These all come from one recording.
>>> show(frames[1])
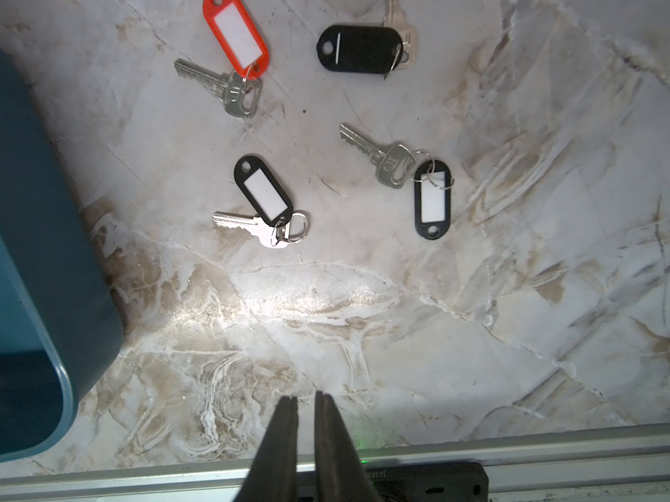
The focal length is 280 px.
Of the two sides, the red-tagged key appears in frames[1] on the left.
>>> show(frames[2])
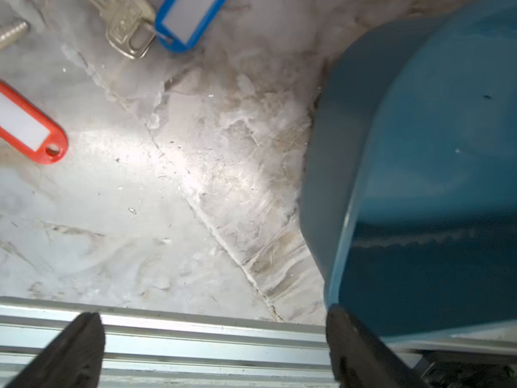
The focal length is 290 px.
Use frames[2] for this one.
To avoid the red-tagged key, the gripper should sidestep right.
